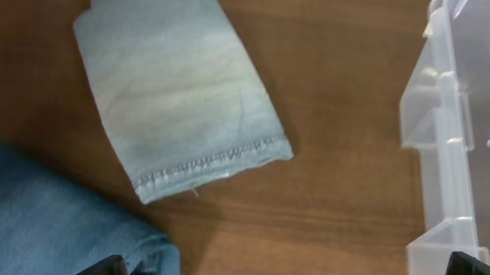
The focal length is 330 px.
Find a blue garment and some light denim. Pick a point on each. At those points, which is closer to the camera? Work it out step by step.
Blue garment: pixel (46, 227), depth ≈ 26.1 cm
Light denim: pixel (194, 128), depth ≈ 31.1 cm
Comparison: 26.1 < 31.1
Answer: blue garment
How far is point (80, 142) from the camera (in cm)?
35.0
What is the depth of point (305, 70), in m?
0.387
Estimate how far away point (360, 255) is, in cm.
31.2
